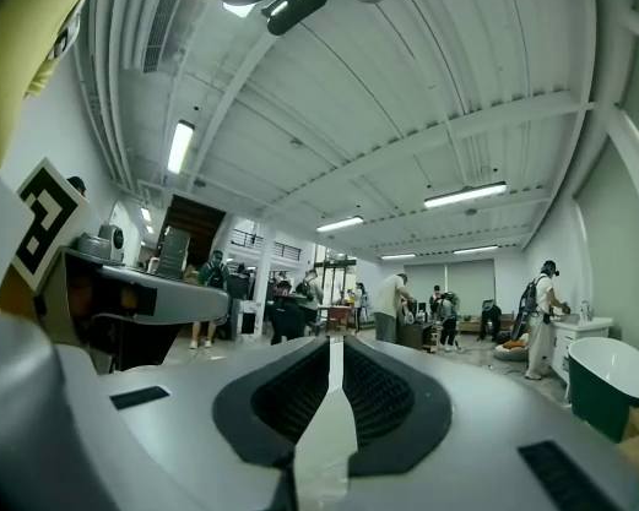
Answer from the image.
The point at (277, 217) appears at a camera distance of 433.7 cm.
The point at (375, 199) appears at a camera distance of 320.6 cm.
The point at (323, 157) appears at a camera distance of 235.2 cm.
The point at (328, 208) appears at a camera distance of 387.3 cm.
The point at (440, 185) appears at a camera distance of 244.6 cm.
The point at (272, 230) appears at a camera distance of 435.4 cm.
